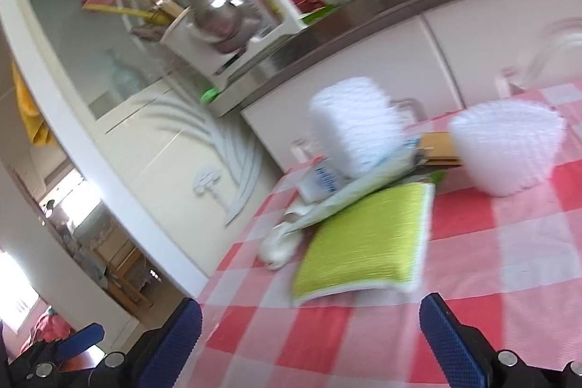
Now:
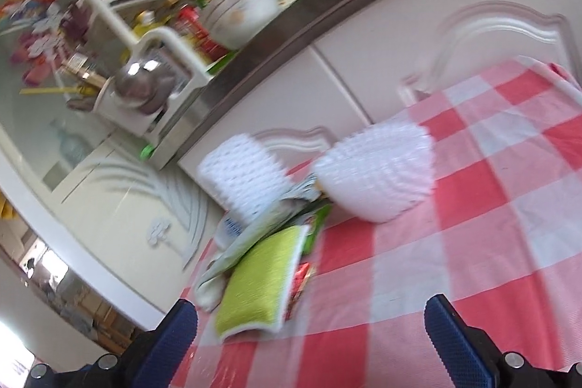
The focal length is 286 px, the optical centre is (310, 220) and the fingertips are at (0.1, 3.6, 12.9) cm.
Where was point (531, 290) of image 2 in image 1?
out of view
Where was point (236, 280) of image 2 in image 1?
[334, 234]
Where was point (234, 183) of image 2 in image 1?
[355, 123]
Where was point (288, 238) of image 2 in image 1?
[412, 193]
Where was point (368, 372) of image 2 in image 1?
[506, 342]
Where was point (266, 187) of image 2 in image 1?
[382, 138]
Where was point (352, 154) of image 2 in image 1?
[489, 119]
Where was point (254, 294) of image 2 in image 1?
[379, 248]
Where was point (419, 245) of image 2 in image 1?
[544, 222]
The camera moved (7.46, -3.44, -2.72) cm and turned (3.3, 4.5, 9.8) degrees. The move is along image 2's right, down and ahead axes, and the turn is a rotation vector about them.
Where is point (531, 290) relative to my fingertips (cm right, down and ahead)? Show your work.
In image 1: out of view, so can't triangulate
Estimated depth ≈ 11.3 cm
Right of the camera ≈ 11.6 cm
Down from the camera ≈ 3.7 cm
From the fingertips = (right, down, depth) - fingertips = (11.6, 3.7, 11.3) - (0.1, 3.6, 12.9) = (11.5, 0.1, -1.6) cm
Is that point where the fingertips would close? no
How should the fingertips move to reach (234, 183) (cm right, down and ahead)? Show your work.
In image 1: (355, 123)
Lens distortion: small
With the camera's turn undone = (355, 123) rotated by (-3.3, -4.5, -9.8) degrees = (316, 137)
Shift in x = 316 - 234 = 82 px
Pixels from centre = 316 - 310 = 6 px
Depth = (focal length × move right - pixels from centre × move ahead) / shift = (286 × 7.46 - 6 × (-2.72)) / 82 = (2133.56 - (-16.32)) / 82 = 2149.88 / 82 = 26.2 cm
Right of the camera ≈ -7.1 cm
Down from the camera ≈ -3.5 cm
From the fingertips = (right, down, depth) - fingertips = (-7.1, -3.5, 26.2) - (0.1, 3.6, 12.9) = (-7.2, -7.1, 13.3) cm
Is that point where the fingertips would close? no
